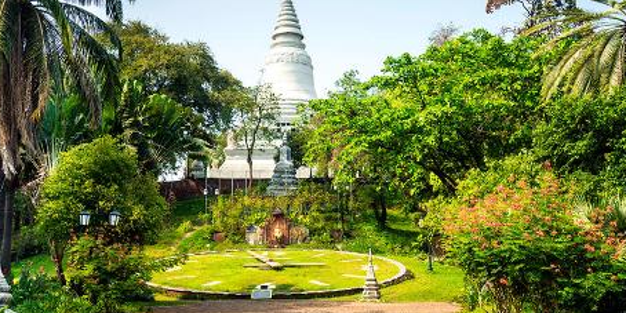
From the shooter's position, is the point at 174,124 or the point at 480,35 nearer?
the point at 480,35

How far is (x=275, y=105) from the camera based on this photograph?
4569cm

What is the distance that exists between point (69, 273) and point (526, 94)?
14323 mm

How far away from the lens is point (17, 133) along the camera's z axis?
1820 centimetres

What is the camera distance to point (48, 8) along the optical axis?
18572 millimetres

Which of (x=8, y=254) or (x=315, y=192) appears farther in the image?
(x=315, y=192)

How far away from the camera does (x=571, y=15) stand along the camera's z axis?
740 inches

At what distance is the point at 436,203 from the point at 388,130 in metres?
2.65

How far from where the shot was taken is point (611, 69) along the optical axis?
56.3ft

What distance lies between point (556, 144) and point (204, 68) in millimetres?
38518

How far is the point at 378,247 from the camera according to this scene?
1391 inches

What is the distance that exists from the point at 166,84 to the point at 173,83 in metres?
0.54

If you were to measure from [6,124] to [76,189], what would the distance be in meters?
2.51

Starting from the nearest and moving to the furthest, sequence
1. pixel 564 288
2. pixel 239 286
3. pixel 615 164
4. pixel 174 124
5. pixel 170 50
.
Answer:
pixel 564 288
pixel 615 164
pixel 239 286
pixel 174 124
pixel 170 50

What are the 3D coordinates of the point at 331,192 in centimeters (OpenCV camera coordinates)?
(112, 218, 4078)

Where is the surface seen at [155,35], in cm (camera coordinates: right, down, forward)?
(-1188, -912, 5042)

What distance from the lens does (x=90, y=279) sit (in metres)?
16.6

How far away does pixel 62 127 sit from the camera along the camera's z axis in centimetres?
2994

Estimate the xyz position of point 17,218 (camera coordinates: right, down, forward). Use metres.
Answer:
(-19.71, 4.13, 44.01)

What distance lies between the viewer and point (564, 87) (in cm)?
1828

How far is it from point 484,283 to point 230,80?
137ft

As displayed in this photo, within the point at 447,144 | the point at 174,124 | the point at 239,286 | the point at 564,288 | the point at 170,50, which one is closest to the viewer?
the point at 564,288

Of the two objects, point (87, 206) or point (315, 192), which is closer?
point (87, 206)
